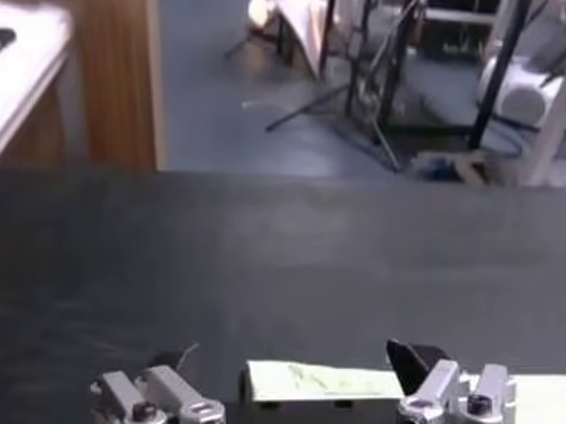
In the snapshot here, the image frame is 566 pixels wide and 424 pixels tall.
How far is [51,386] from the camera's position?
24.8 cm

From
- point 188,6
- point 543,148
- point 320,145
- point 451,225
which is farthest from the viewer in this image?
point 188,6

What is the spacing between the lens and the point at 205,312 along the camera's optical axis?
11.93 inches

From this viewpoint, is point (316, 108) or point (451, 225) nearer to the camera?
point (451, 225)

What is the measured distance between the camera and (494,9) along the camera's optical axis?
3.67 meters

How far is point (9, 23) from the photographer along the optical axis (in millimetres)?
682

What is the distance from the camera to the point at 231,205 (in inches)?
15.69

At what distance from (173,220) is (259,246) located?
0.07 metres

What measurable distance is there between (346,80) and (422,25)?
1.07 meters

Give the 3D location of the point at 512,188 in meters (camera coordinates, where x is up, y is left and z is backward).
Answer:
(0.022, -0.214, -0.474)

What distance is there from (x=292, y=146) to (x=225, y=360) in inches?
80.04

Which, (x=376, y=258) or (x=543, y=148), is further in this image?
(x=543, y=148)

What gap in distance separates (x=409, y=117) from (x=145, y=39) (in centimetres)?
212.0

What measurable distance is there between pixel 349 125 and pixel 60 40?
1.91 metres

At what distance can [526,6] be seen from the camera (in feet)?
6.87

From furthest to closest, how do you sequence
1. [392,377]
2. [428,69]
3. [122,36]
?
[428,69] > [122,36] > [392,377]

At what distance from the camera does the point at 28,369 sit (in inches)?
10.04

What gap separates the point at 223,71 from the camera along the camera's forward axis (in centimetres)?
299.7

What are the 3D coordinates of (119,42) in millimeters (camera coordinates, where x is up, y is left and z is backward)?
(289, 280, -867)

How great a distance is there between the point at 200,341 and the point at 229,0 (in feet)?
15.12

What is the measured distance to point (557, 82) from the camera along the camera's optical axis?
2625 mm

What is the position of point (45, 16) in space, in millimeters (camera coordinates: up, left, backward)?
(287, 349, -744)

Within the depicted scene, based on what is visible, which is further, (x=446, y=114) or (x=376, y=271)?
(x=446, y=114)
